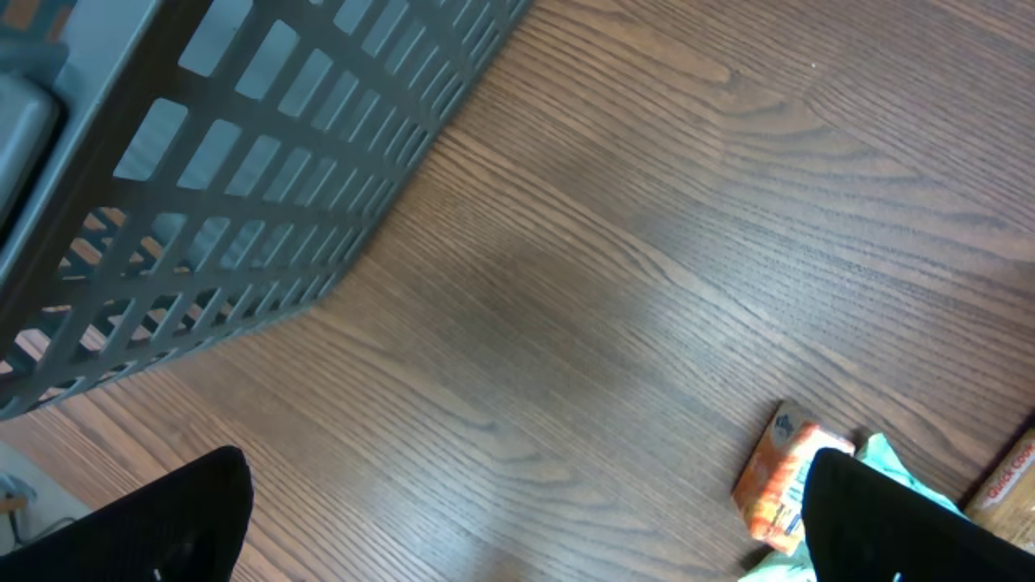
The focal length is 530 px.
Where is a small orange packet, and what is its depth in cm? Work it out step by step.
Location: (770, 485)
Edges: (753, 538), (819, 424)
Size in pixels = √((819 - 753)² + (538 - 424)²) = 132 px
Actual size ≈ 7.5 cm
Depth = focal length × actual size / size in pixels = 530 × 7.5 / 132 = 30.1 cm
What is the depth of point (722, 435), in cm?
34.8
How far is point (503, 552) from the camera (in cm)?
37.8
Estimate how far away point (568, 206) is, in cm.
35.9
